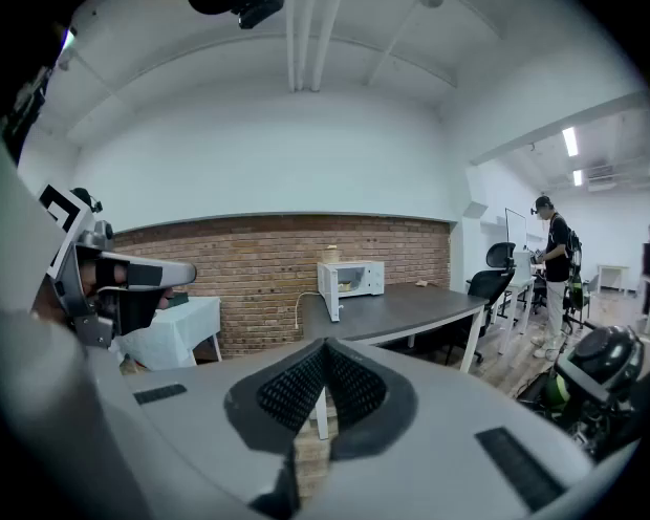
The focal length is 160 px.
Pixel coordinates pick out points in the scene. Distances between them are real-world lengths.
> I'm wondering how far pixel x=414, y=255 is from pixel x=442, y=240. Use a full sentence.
The distance from pixel x=442, y=240 to pixel x=414, y=255 is 0.484 meters.
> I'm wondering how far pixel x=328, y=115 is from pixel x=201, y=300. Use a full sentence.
The distance from pixel x=201, y=300 to pixel x=328, y=115 is 1.972 meters.
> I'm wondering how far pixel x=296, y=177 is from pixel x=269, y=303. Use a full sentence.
The distance from pixel x=269, y=303 to pixel x=296, y=177 is 1.056 meters.
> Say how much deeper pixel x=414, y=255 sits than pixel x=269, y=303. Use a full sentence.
Subtracting the depth of pixel x=269, y=303 from that of pixel x=414, y=255 gives 0.231 meters.
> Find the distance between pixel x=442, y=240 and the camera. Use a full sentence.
Pixel x=442, y=240 sits 1.586 meters from the camera.
